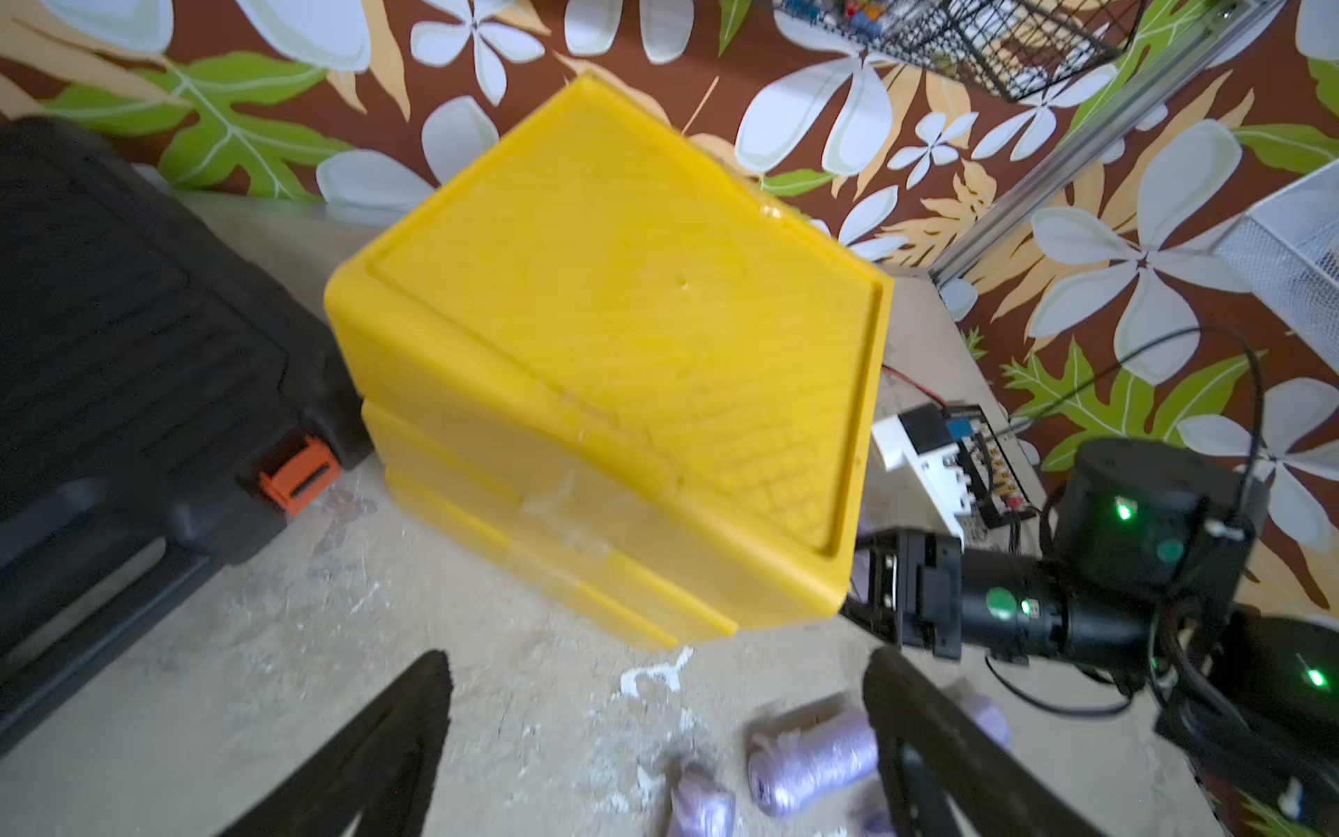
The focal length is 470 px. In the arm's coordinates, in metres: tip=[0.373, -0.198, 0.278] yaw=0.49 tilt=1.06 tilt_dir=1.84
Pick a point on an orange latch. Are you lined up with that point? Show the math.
Orange latch: pixel (309, 472)
Spot straight below the gripper: (521, 704)
Offset right in the picture ~ -0.143 m
Offset up in the picture ~ 0.108 m
Picture right, in the arm's axes = (cos(yaw), sin(yaw)) = (cos(0.49), sin(0.49)) = (0.882, 0.471)
Picture up, in the arm's axes = (-sin(yaw), cos(yaw)) = (-0.471, 0.882)
Move = offset right * picture right + offset up * picture up = -0.143 * (0.882, 0.471) + 0.108 * (-0.471, 0.882) = (-0.177, 0.028) m
Goal = tip + move = (0.373, -0.198) + (-0.177, 0.028) = (0.196, -0.170) m
Distance to move = sqrt((-0.177)**2 + 0.028**2) = 0.179 m
Lined up (within 0.02 m)? 0.179 >= 0.02, so no
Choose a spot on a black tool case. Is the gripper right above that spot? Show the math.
Black tool case: pixel (174, 379)
Spot straight below the gripper: (521, 704)
Offset right in the picture ~ -0.210 m
Offset up in the picture ~ 0.138 m
Picture right, in the arm's axes = (cos(yaw), sin(yaw)) = (cos(0.49), sin(0.49)) = (0.882, 0.471)
Picture up, in the arm's axes = (-sin(yaw), cos(yaw)) = (-0.471, 0.882)
Move = offset right * picture right + offset up * picture up = -0.210 * (0.882, 0.471) + 0.138 * (-0.471, 0.882) = (-0.250, 0.023) m
Goal = tip + move = (0.373, -0.198) + (-0.250, 0.023) = (0.123, -0.175) m
Distance to move = sqrt((-0.250)**2 + 0.023**2) = 0.251 m
Lined up (within 0.02 m)? 0.251 >= 0.02, so no
